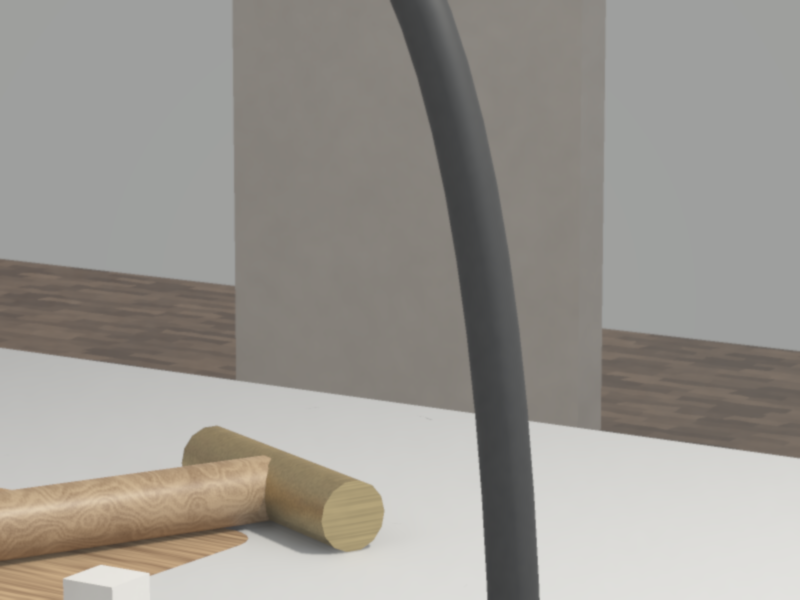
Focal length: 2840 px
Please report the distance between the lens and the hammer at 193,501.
approximately 105.5 cm

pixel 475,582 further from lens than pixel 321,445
no

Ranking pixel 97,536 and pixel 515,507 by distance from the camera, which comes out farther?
pixel 97,536

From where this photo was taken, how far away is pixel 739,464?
approximately 118.2 cm

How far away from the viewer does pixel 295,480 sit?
approximately 105.7 cm

